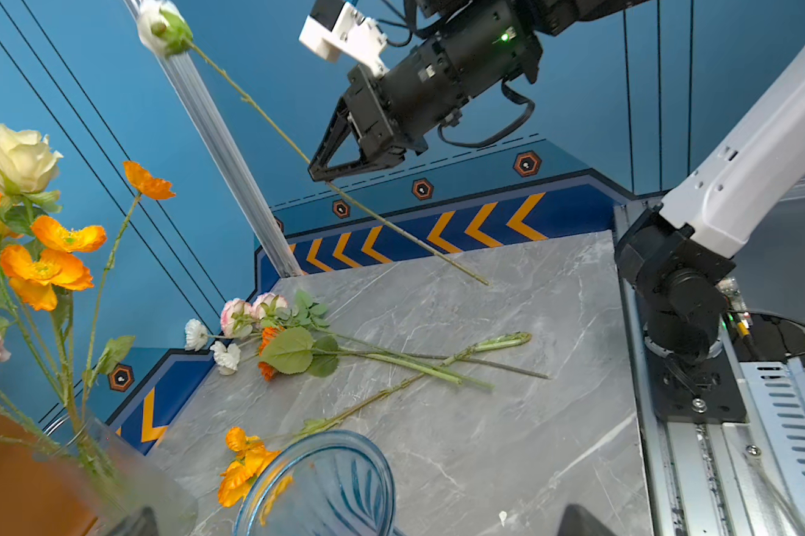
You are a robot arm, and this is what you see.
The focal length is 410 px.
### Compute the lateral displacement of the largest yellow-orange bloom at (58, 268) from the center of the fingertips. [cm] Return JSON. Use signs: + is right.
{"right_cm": -25.9}

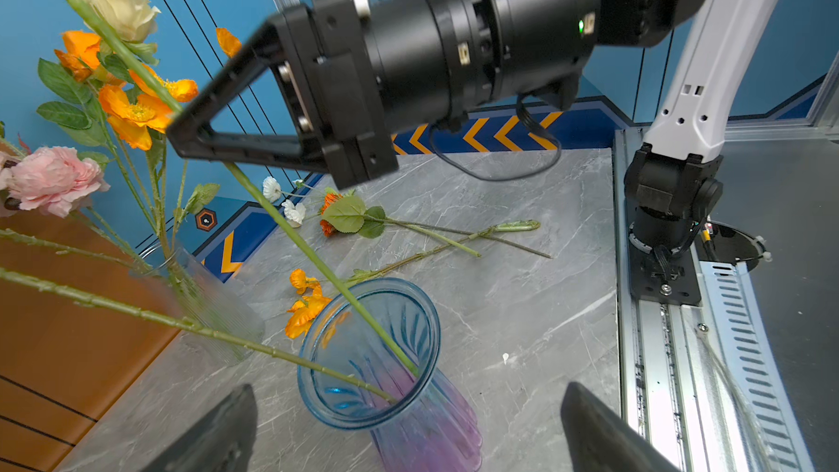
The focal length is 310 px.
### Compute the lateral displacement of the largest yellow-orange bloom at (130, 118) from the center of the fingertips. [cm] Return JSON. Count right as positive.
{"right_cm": -25.9}

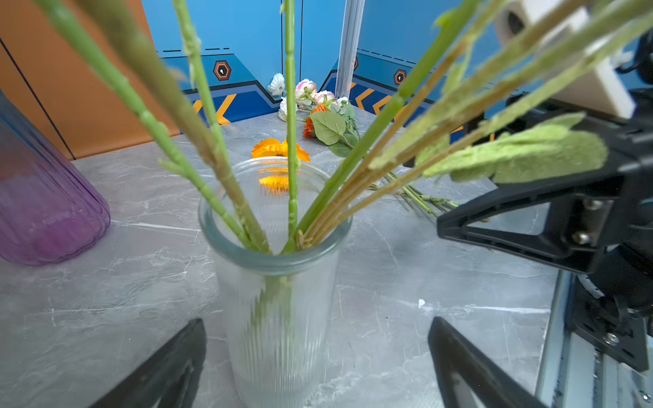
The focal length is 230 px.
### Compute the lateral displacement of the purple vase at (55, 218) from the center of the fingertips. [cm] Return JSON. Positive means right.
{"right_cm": -30.5}

